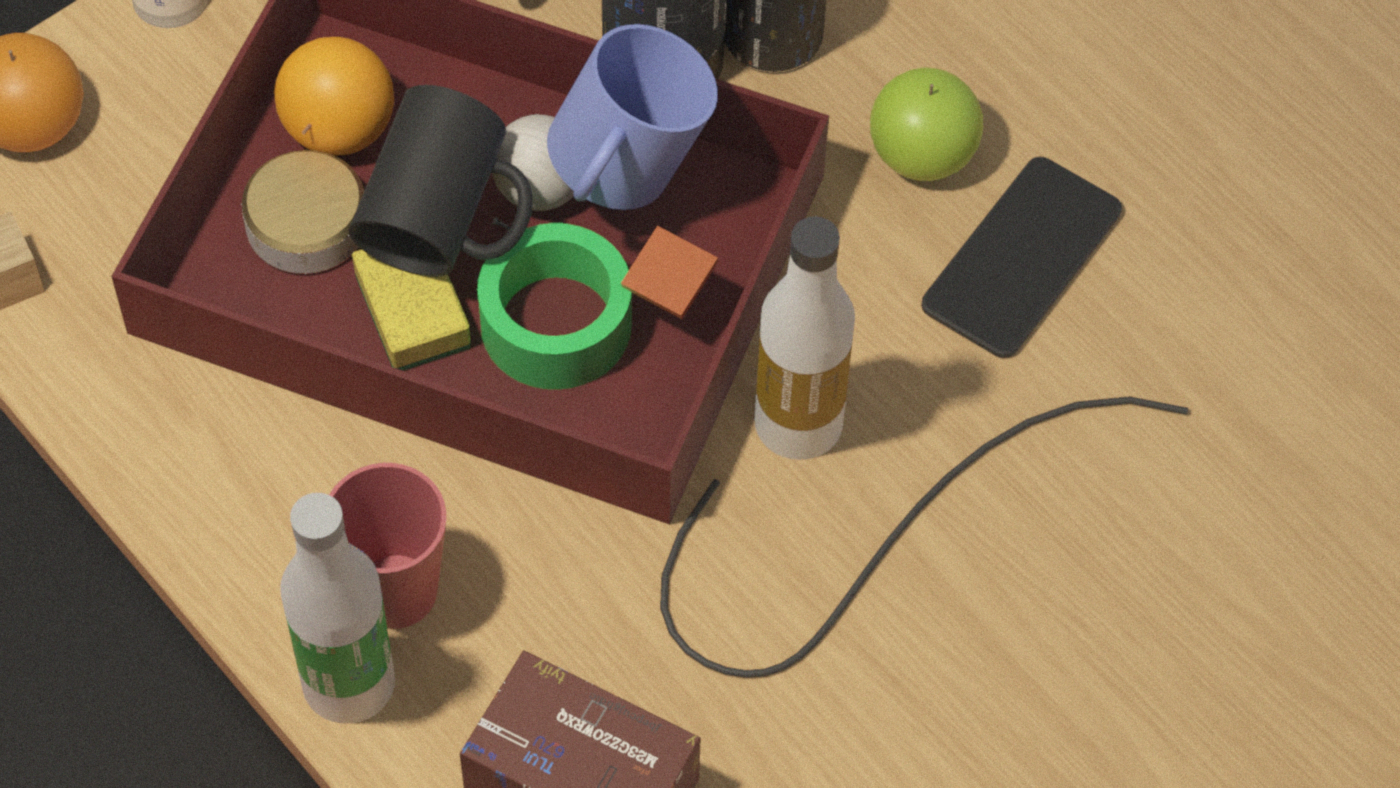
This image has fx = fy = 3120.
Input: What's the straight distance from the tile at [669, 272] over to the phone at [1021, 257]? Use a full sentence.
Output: Measured in 3D, the distance from the tile at [669, 272] to the phone at [1021, 257] is 0.8 ft.
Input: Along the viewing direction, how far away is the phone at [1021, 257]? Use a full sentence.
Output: The range from the camera to the phone at [1021, 257] is 7.1 ft.
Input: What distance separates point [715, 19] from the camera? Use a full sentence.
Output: The z-distance from the camera to point [715, 19] is 7.2 ft.
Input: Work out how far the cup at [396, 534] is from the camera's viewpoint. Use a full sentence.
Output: From where the picture was taken, the cup at [396, 534] is about 6.7 ft away.
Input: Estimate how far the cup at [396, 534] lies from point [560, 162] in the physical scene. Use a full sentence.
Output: In the real scene, point [560, 162] and the cup at [396, 534] are separated by 0.9 ft, point to point.
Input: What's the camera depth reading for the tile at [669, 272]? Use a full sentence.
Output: Measured from the camera, the tile at [669, 272] is 6.9 ft away.
